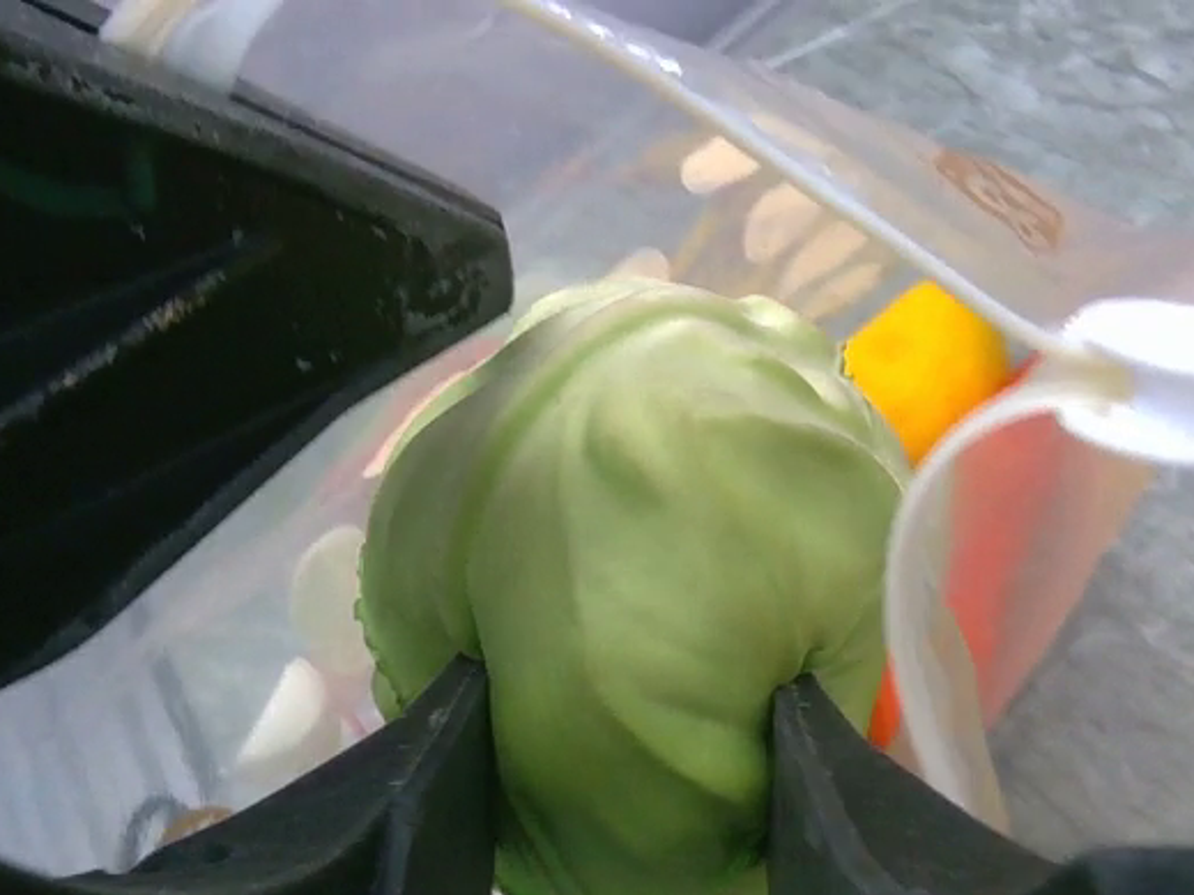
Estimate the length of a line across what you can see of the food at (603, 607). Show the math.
Physical size ≈ 7.1 cm
Edges: (361, 577), (881, 643)
Apparent size = √((881 - 361)² + (643 - 577)²) = 524 px
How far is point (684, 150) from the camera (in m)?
0.426
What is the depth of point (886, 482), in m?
0.132
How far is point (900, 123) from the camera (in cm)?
39.0
